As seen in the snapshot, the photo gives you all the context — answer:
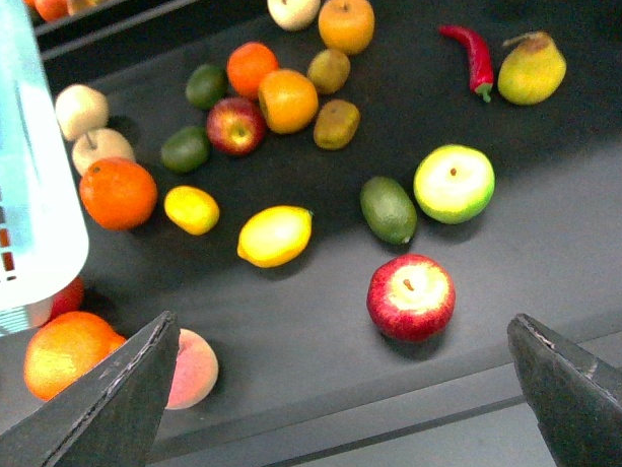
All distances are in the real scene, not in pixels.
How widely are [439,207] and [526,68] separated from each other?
0.730ft

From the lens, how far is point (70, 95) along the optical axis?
66.3 centimetres

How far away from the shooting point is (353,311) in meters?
0.441

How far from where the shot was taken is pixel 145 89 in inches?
29.50

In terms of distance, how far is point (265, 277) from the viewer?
487 millimetres

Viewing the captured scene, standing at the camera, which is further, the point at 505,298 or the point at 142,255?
the point at 142,255

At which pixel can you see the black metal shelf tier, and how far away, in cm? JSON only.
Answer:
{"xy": [560, 232], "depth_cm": 43.5}

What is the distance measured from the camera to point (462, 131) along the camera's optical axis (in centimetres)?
53.1

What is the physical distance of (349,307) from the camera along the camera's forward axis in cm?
44.4

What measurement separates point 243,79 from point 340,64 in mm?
149

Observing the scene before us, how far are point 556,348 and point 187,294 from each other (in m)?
0.468

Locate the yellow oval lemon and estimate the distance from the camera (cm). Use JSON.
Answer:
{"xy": [276, 237], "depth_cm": 44.9}

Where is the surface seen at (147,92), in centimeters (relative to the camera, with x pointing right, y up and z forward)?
(-30.2, 25.9, 74.2)

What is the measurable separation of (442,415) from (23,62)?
0.432 metres

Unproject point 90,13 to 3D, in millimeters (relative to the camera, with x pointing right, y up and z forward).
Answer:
(-468, 467, 852)

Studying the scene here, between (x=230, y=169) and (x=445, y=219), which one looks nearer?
(x=445, y=219)

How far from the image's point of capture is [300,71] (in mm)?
671

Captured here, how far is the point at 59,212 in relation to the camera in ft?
0.884

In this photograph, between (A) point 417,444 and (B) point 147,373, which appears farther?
(A) point 417,444
